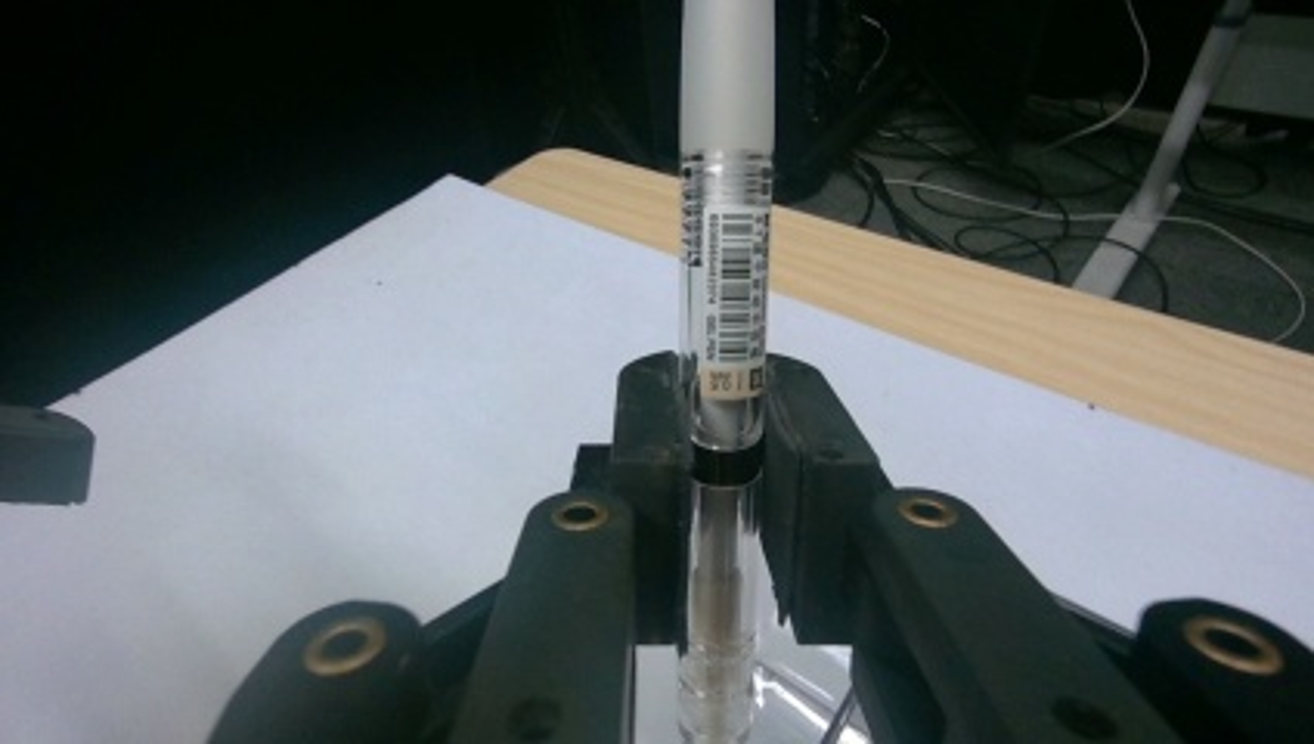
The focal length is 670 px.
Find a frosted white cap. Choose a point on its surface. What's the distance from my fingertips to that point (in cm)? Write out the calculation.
Where the fingertips would meet: pixel (708, 422), depth ≈ 11.2 cm
Frosted white cap: pixel (726, 54), depth ≈ 8.0 cm
Forward = object depth − fingertip depth = 8.0 − 11.2 = -3.2 cm
Right of the fingertips ≈ 0.0 cm
Down from the fingertips ≈ -4.6 cm
Distance = √(forward² + right² + down²) = √((-3.2)² + 0.0² + (-4.6)²) = 5.6 cm
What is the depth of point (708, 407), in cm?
9.0
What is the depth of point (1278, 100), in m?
1.182
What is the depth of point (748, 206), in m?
0.084
